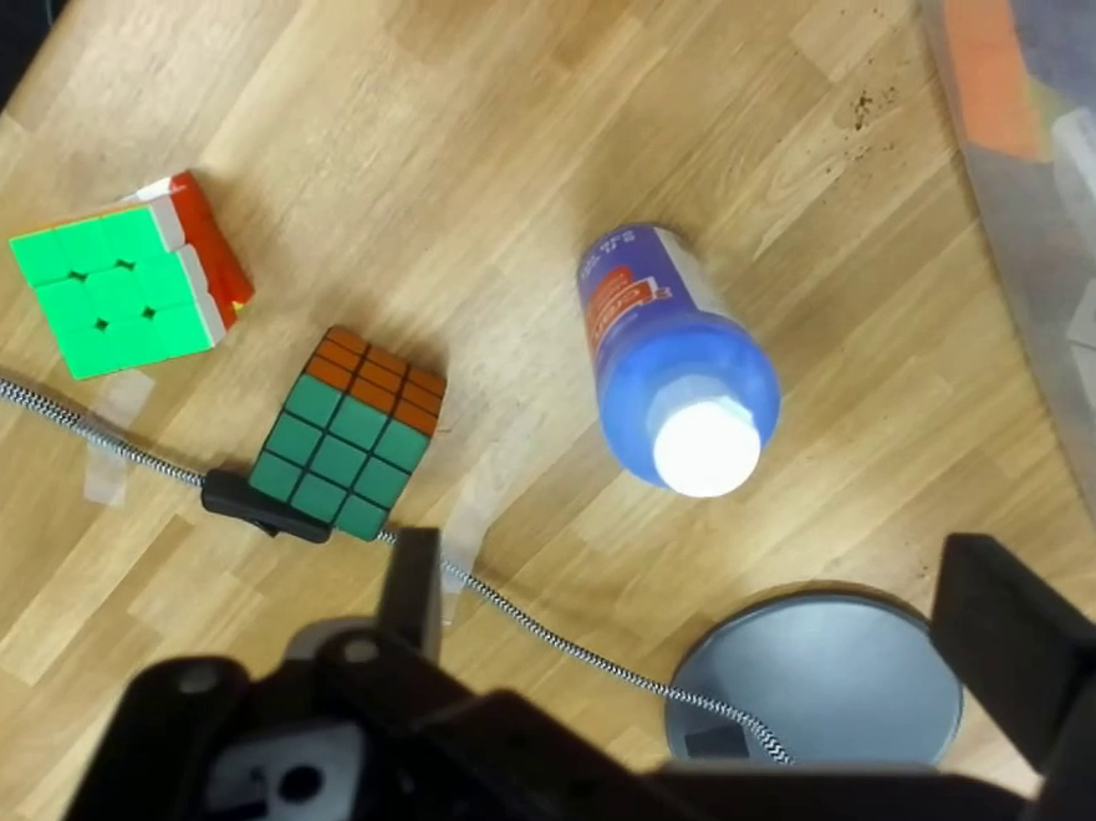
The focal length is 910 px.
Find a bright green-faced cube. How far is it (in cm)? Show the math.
Pixel: (118, 284)
Edge pixels: (42, 311), (202, 268)
Span in the image = sqrt((202 - 42)**2 + (311 - 268)**2) = 166 px
Real span ~ 5.8 cm
Depth = focal length * real span / span in the image = 910 * 5.8 / 166 = 31.8 cm
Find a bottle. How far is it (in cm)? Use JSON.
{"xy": [688, 387], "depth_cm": 23.3}
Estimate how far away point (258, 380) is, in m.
0.395
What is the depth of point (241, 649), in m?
0.462
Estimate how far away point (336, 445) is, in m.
0.344
